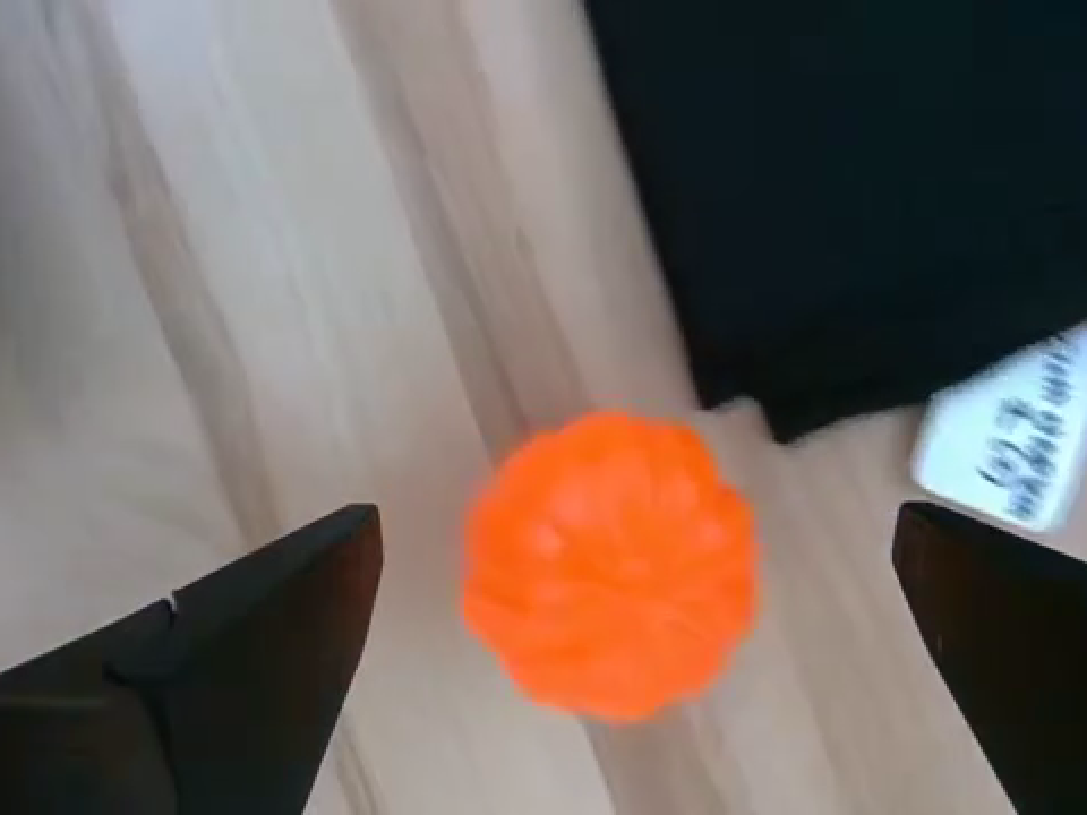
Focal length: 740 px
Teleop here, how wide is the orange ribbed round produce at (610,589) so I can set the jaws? About 4.6 cm.
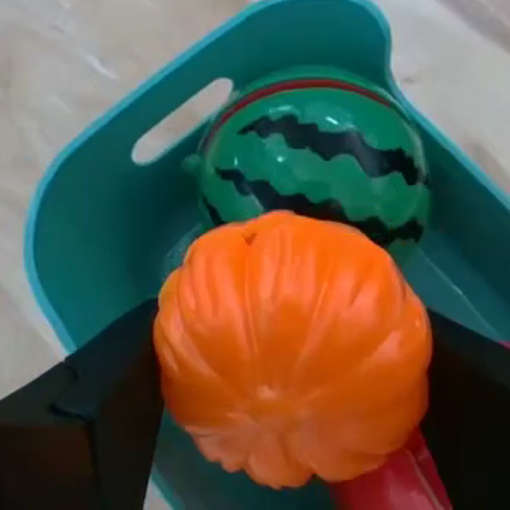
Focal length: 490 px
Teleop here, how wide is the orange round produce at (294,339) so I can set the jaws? About 4.4 cm.
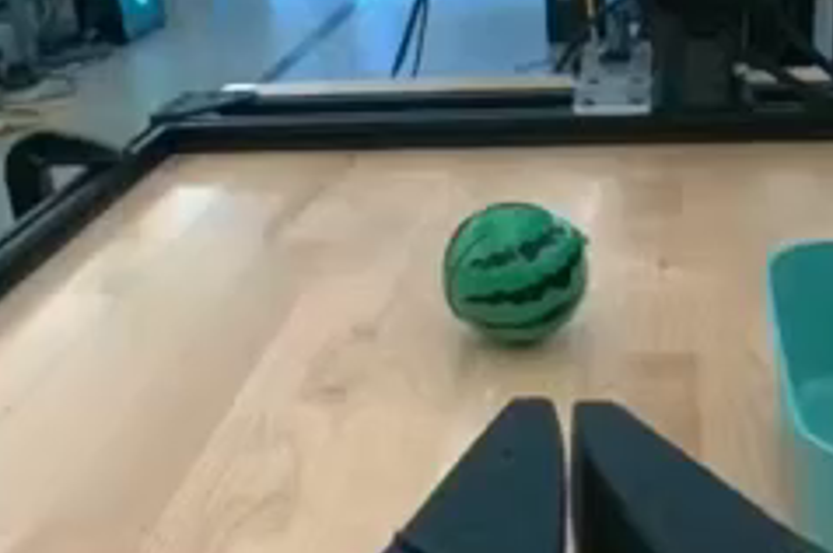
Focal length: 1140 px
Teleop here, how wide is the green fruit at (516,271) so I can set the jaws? About 5.8 cm.
